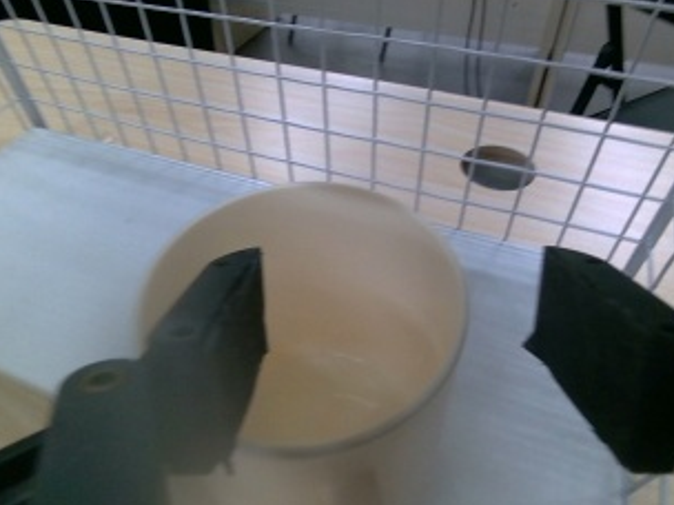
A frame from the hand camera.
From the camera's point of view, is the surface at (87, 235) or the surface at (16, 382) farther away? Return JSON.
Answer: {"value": "surface at (87, 235)"}
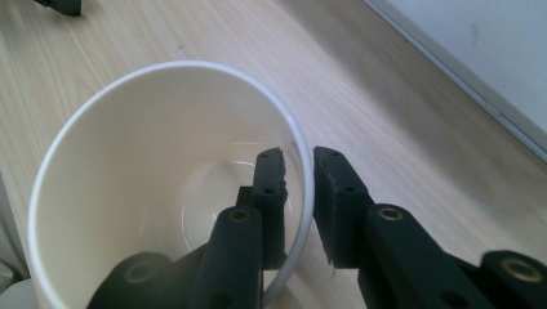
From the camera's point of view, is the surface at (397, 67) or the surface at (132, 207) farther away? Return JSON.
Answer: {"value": "surface at (397, 67)"}
